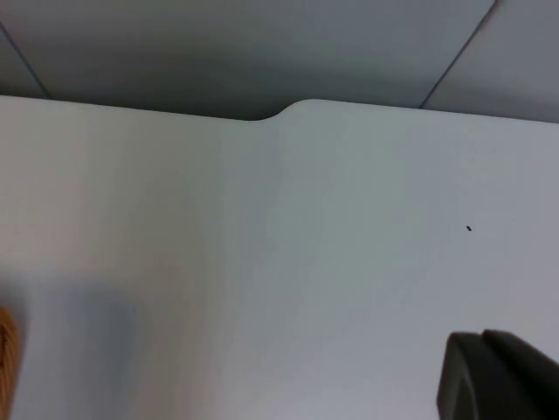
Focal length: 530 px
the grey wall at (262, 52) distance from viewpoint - 19.1 inches
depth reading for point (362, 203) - 19.0 inches
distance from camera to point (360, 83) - 20.6 inches
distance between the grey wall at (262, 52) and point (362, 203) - 6.5 inches
